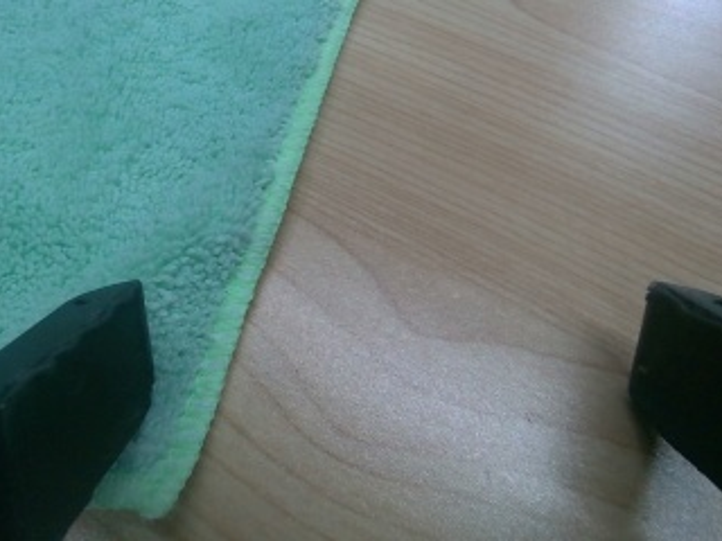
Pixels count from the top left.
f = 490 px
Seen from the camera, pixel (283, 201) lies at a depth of 10.8 cm.
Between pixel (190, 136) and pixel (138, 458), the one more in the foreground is pixel (138, 458).
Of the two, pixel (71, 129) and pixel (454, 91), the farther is pixel (454, 91).
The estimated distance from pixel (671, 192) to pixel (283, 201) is 9.2 cm.
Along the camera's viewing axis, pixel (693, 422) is 7.4 cm out.
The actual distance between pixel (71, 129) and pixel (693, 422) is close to 13.4 cm.
